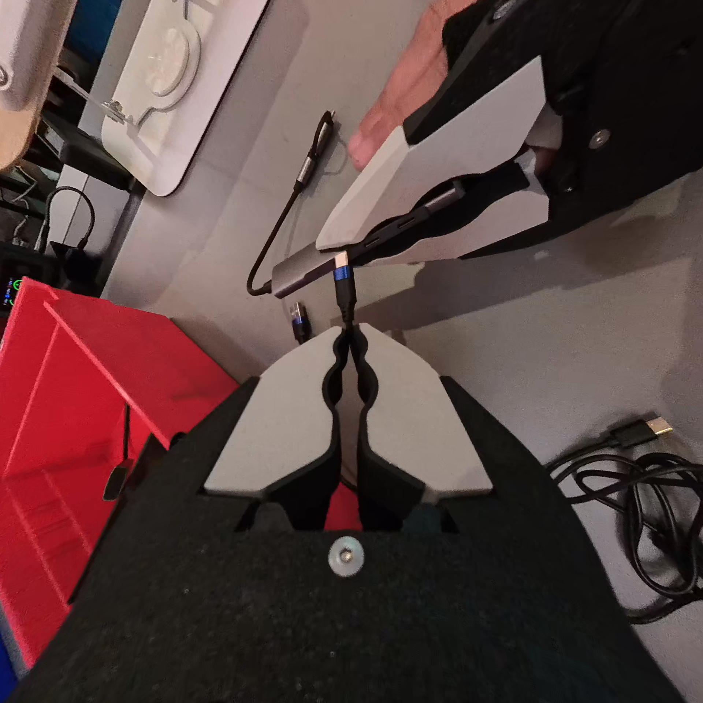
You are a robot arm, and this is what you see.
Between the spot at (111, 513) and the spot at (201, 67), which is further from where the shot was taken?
The spot at (201, 67)

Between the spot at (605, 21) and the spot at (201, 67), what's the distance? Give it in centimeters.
Approximately 35.2 centimeters

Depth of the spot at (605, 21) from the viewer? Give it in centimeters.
Approximately 7.7 centimeters

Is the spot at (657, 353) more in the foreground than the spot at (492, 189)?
Nope

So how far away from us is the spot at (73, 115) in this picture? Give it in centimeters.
Approximately 132.5 centimeters

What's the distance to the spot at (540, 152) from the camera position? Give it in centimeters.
Approximately 12.2 centimeters

